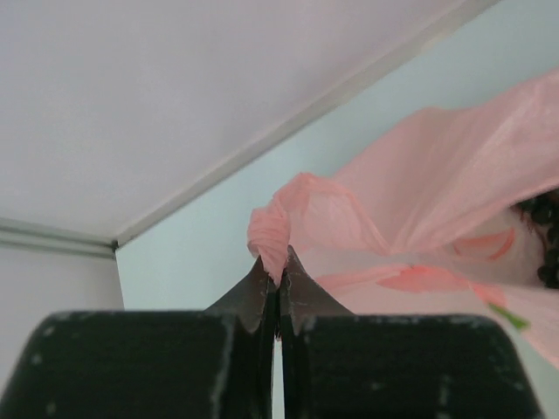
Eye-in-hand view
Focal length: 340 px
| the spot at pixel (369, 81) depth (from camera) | 18.0 inches |
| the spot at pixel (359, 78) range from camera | 18.4 inches |
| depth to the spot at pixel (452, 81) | 16.0 inches |
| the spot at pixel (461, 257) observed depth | 14.3 inches |
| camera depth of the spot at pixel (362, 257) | 16.3 inches |
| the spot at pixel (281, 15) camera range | 14.0 inches |
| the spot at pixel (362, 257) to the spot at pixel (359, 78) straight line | 9.6 inches |
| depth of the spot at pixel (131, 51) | 13.0 inches |
